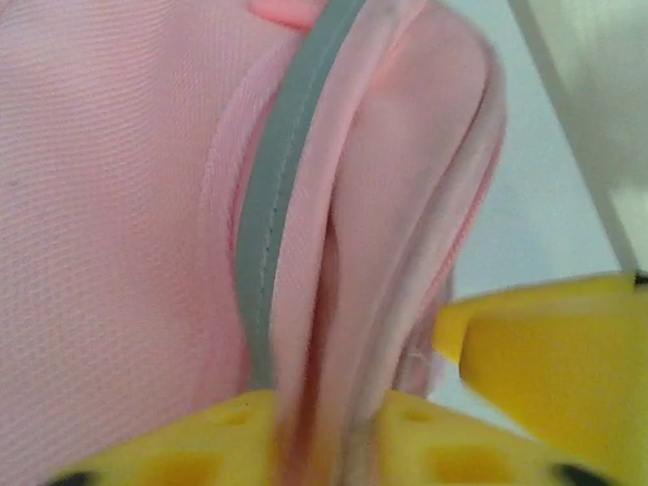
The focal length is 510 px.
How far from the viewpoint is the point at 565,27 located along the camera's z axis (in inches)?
18.91

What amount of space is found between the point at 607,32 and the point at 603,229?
7.36 inches

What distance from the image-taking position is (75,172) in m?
0.155

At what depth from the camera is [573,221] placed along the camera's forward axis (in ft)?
1.563

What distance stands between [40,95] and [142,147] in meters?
0.033

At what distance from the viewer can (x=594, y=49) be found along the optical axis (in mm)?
475

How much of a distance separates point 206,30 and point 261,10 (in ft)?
0.068

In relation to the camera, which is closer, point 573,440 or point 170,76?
point 573,440

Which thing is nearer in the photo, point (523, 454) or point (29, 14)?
point (523, 454)

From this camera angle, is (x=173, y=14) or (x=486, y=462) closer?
(x=486, y=462)

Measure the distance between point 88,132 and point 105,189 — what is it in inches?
0.74

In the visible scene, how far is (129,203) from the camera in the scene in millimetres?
163

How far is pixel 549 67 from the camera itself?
49.8cm

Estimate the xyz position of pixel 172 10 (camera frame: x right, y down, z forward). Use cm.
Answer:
(-5.3, -8.1, 17.4)

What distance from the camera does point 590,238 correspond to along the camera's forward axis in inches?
19.37

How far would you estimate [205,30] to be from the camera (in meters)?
0.173

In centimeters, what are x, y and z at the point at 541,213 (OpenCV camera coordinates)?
(19.0, -2.6, 44.6)
